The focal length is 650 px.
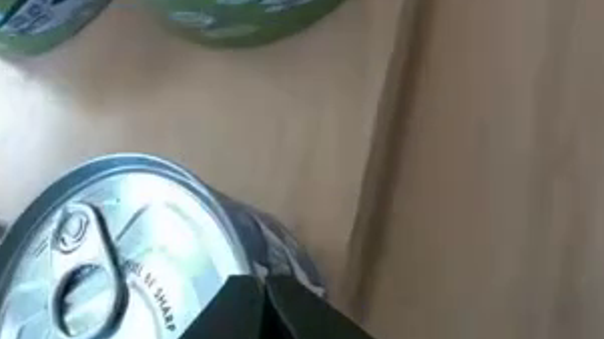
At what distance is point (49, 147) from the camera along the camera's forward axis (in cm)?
20.4

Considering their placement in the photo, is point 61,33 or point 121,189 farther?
point 61,33

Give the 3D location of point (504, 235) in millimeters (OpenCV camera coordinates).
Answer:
(55, 18, 188)

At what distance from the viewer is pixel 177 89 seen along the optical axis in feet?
0.63

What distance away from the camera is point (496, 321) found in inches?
7.10

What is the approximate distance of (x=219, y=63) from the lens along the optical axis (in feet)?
0.62

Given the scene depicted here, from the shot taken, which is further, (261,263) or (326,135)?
(326,135)

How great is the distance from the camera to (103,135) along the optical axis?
0.20 metres

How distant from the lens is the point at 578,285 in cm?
17.7

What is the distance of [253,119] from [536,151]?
8.0cm

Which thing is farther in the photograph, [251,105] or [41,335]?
[251,105]

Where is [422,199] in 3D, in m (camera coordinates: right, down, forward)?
(0.035, 0.009, 0.200)

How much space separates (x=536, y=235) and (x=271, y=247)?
0.08 m

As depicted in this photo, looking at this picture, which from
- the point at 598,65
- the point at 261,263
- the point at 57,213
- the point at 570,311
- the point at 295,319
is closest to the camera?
the point at 295,319

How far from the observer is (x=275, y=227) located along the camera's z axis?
0.15 meters

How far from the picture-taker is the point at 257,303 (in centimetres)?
9.2

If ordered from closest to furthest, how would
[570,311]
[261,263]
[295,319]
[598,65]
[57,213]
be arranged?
[295,319], [261,263], [57,213], [570,311], [598,65]

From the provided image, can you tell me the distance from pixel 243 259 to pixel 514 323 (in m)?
0.09

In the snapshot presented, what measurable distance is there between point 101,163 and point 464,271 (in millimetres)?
104

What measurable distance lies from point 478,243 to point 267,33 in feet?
0.27

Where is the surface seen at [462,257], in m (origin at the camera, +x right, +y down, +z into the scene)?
(0.044, 0.025, 0.190)

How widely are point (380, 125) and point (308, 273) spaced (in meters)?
0.04

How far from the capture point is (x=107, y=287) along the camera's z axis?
0.14m
